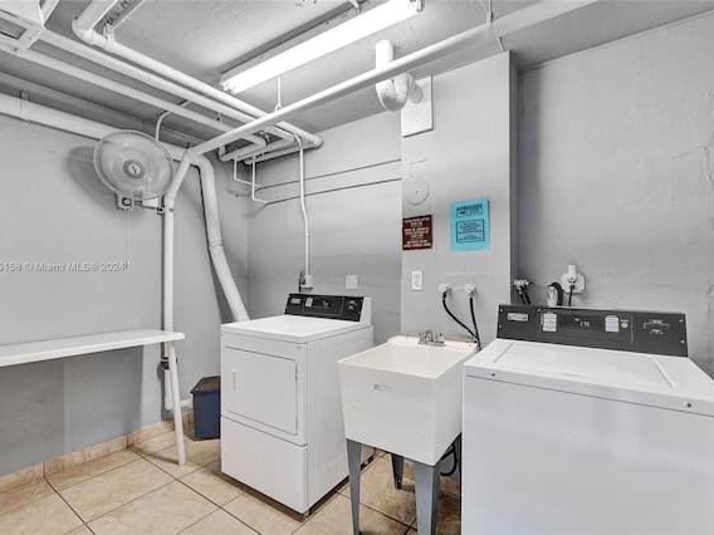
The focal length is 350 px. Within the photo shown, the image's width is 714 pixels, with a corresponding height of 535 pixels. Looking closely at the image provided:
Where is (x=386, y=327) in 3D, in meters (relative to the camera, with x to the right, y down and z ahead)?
(0.23, 0.46, 2.64)

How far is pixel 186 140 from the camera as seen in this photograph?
10.2 feet

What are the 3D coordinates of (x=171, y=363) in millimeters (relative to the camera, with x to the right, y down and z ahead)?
(-1261, 655, 2392)

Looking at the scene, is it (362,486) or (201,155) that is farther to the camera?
(201,155)

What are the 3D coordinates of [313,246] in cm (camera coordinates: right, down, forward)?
(-38, -18, 305)

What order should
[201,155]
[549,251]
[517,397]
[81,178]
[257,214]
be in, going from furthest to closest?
1. [257,214]
2. [201,155]
3. [81,178]
4. [549,251]
5. [517,397]

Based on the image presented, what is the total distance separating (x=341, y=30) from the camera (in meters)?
1.61

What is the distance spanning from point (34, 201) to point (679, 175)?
3647mm

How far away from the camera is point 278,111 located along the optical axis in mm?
2081

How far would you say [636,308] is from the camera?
166 cm

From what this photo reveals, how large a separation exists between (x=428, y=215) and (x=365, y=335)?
2.89 ft

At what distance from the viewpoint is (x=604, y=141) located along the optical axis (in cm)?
176

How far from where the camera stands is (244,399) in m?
2.05

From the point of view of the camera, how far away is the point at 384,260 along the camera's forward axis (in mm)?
2640

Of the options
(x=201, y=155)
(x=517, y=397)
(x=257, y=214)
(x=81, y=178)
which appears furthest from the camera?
(x=257, y=214)

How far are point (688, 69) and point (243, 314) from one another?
10.5 ft

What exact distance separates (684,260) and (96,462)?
368cm

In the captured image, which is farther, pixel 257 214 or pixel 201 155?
pixel 257 214

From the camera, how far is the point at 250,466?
2035 mm

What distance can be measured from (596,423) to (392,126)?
7.33 feet

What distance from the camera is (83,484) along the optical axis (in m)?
2.18

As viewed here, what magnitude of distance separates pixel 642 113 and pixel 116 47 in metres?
2.58
